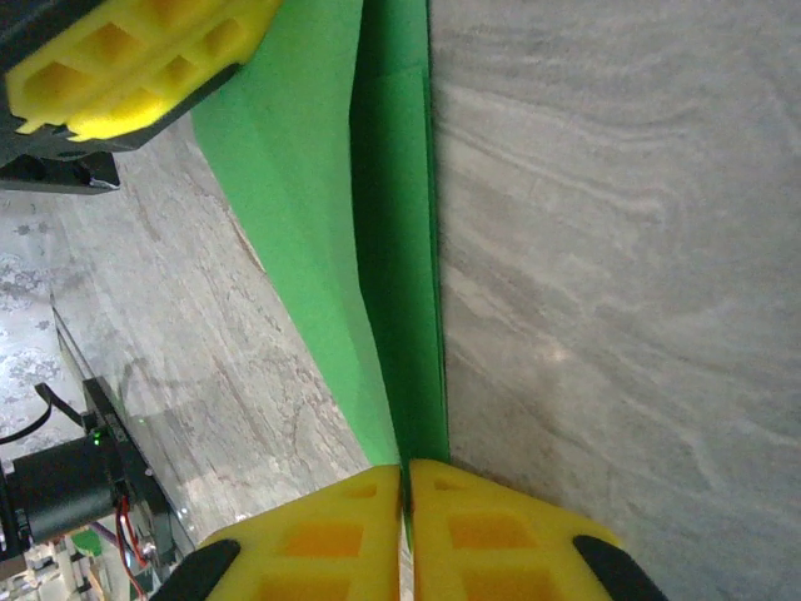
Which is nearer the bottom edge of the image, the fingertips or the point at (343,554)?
the point at (343,554)
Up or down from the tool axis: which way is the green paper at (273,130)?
up
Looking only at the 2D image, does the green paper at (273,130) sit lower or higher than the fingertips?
higher
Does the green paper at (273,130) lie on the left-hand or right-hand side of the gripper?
left
